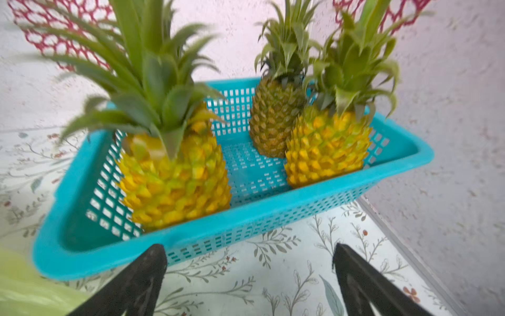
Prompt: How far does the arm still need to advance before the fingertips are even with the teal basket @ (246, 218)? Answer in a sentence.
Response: Only counting the approach direction, the teal basket @ (246, 218) is forward of the fingertip plane by 2.8cm.

